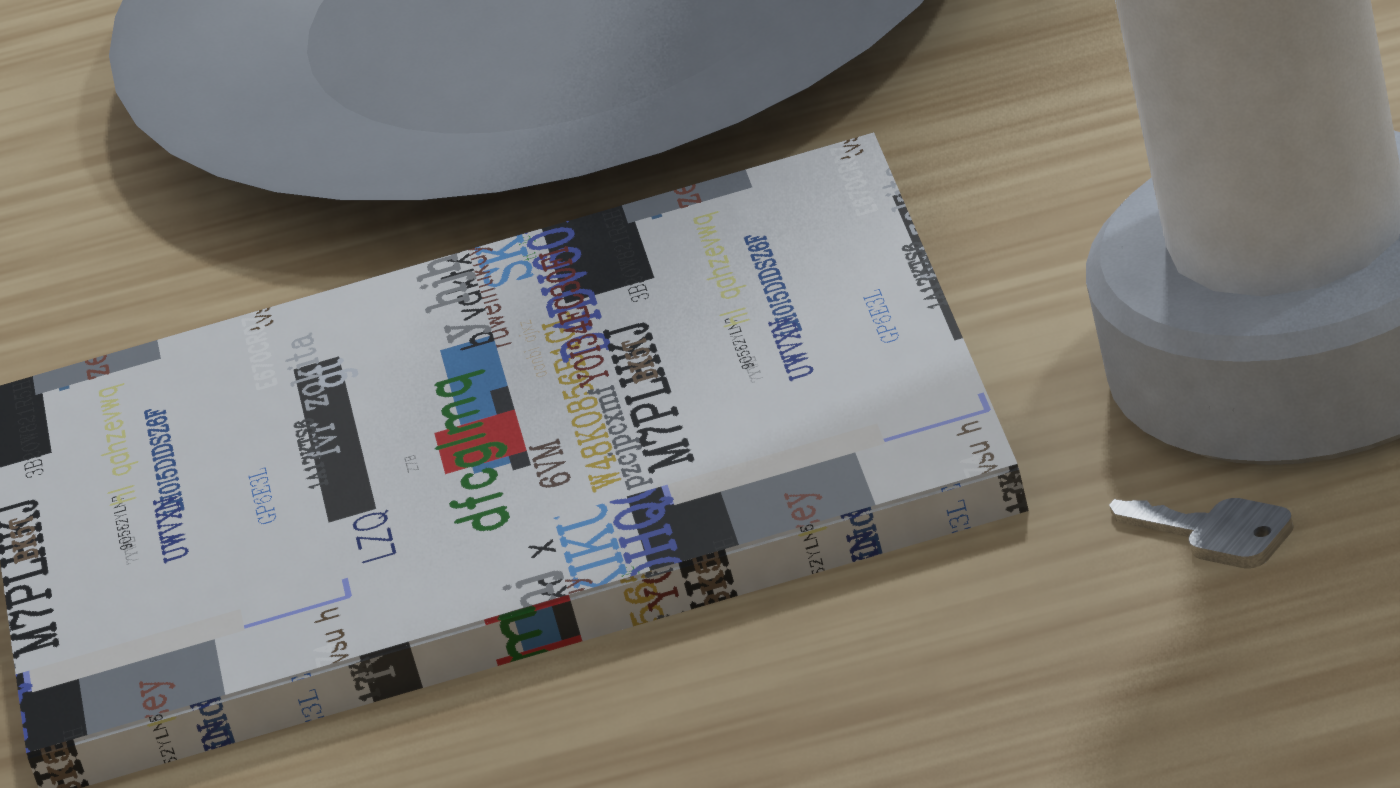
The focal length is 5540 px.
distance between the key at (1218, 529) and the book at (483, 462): 0.6 ft.
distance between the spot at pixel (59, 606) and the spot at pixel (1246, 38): 1.0 ft.
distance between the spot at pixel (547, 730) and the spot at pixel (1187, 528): 0.5 ft.
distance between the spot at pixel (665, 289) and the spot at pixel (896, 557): 0.4 ft.
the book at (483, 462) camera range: 4.2 ft.
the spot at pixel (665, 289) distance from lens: 4.3 ft.
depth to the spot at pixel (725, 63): 4.7 ft.
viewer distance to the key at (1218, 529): 4.0 ft.
